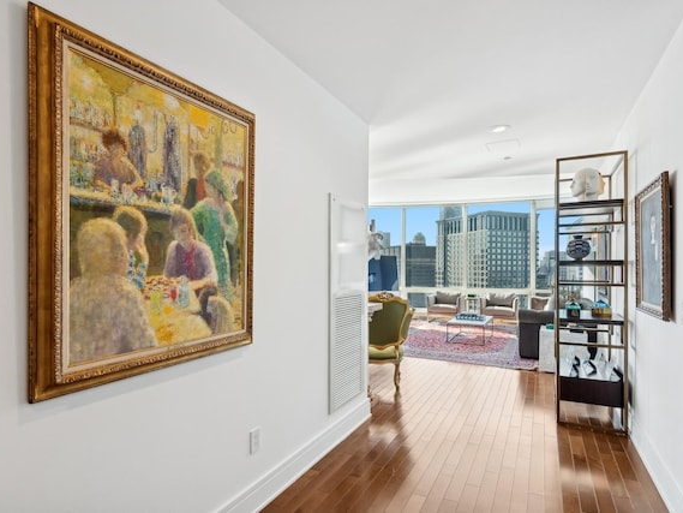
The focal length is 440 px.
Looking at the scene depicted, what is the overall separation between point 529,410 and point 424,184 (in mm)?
5355

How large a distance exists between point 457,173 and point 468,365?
9.29 feet

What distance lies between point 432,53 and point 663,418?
2477 mm

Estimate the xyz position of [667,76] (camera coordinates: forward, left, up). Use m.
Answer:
(2.47, -1.82, 1.00)

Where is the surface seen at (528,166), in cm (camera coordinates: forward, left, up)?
(617, -262, 126)

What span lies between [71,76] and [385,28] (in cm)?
152

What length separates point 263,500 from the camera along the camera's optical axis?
232 centimetres

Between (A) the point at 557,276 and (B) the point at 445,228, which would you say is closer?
(A) the point at 557,276

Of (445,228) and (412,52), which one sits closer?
(412,52)

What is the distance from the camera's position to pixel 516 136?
4.36 m

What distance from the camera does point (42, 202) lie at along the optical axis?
1273mm

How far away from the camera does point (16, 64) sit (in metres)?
1.23

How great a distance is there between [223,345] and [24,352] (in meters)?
0.87

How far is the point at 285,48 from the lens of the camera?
8.03ft

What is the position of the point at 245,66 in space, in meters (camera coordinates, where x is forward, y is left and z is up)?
(2.22, 0.49, 0.97)

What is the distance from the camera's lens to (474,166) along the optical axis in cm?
604

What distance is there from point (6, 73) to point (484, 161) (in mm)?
5359

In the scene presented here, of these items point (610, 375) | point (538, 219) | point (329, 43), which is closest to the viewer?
point (329, 43)

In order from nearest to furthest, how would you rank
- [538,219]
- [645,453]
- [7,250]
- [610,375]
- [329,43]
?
[7,250] → [329,43] → [645,453] → [610,375] → [538,219]

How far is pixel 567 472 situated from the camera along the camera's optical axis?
272cm

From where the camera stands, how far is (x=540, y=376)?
195 inches

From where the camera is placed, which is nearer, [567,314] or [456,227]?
[567,314]

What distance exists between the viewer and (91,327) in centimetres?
143
